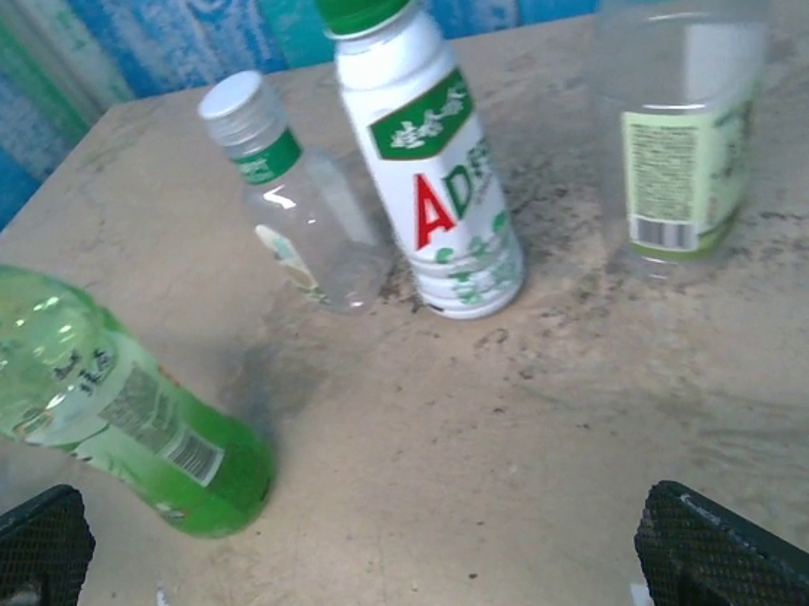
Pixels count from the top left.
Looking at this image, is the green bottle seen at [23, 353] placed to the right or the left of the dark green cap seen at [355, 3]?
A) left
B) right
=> A)
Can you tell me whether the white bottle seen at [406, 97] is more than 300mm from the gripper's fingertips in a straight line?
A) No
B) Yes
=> A)
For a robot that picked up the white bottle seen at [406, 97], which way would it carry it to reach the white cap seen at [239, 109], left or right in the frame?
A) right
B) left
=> B)
